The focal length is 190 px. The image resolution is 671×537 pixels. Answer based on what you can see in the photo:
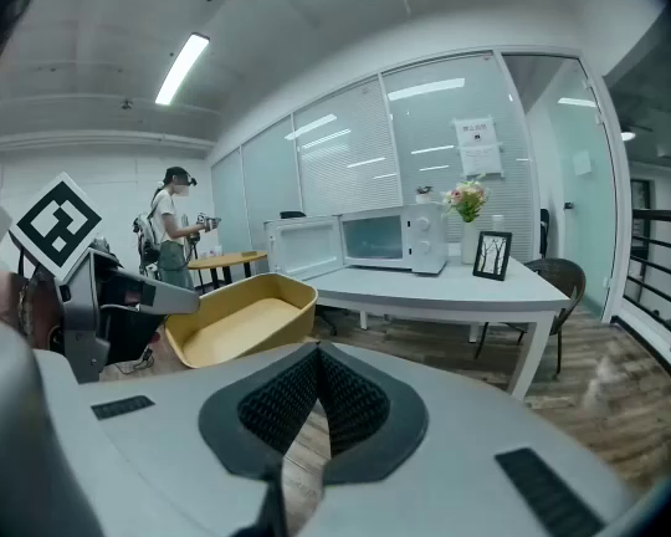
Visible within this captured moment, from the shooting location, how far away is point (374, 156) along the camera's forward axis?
4.958ft

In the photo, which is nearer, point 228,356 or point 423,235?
point 228,356

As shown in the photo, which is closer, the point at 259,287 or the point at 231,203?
the point at 259,287

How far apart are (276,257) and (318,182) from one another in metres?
1.479

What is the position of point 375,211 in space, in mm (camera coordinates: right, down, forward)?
(165, -225, 728)

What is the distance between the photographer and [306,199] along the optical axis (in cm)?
197.1

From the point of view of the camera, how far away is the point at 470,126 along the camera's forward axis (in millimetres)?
1078

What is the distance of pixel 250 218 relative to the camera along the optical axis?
2499 millimetres

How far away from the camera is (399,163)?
1436mm

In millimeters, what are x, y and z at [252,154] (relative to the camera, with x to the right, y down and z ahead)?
(-1145, -1589, 2195)

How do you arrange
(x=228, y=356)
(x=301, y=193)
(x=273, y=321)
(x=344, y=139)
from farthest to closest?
(x=301, y=193) → (x=344, y=139) → (x=273, y=321) → (x=228, y=356)

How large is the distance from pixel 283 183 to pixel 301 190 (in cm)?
29.4

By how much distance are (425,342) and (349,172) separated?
1.619 meters

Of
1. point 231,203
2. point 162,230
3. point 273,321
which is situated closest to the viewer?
point 273,321

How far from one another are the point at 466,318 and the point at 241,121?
3378 millimetres

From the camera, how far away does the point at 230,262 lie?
1551 mm

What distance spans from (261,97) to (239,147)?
81.3 centimetres

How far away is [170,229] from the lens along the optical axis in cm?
108.4

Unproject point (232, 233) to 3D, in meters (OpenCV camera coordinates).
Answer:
(-1.695, -0.570, 2.798)

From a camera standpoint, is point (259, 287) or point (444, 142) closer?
point (259, 287)

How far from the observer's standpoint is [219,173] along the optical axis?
8.750ft

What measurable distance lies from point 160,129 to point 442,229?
161.95 inches

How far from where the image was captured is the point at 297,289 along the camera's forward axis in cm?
26.1
